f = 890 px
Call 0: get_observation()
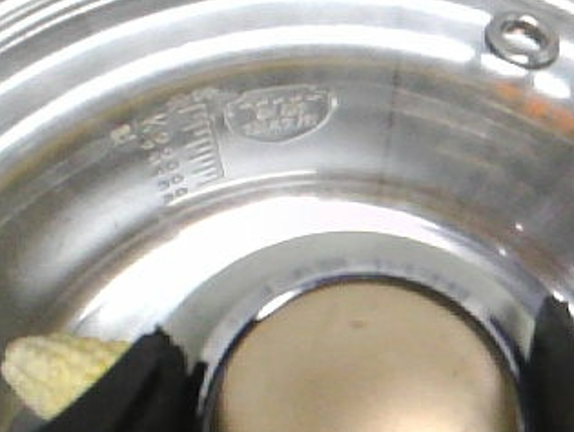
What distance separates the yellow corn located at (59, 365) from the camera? Around 22.7 centimeters.
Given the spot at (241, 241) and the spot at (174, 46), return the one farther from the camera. The spot at (241, 241).
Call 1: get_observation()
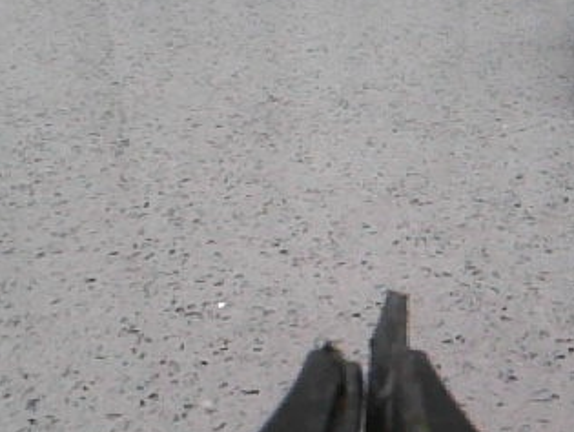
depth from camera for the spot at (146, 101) Around 36.5 centimeters.
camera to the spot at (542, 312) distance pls Around 23.4 centimeters.
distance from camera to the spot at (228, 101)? Around 36.3 centimeters.
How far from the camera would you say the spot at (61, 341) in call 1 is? Around 23.2 centimeters.
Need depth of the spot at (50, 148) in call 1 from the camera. Around 32.9 centimeters.
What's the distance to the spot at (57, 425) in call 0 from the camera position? Around 9.4 centimeters.
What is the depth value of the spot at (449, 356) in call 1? Around 21.9 centimeters.
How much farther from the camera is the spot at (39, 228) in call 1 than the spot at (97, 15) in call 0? 7.8 centimeters.
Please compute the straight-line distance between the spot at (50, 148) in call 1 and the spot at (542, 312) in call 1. Around 18.6 centimeters.
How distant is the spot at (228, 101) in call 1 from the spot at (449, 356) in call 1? Around 17.7 centimeters.
